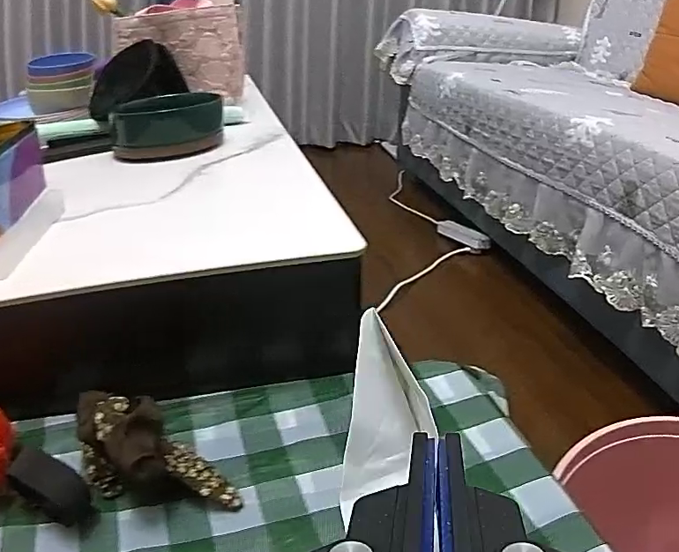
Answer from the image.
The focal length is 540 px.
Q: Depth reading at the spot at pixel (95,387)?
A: 36 cm
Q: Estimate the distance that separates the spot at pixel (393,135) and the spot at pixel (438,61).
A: 70 cm
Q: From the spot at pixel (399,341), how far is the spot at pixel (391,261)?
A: 34 cm
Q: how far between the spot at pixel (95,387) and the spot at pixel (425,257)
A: 104 cm
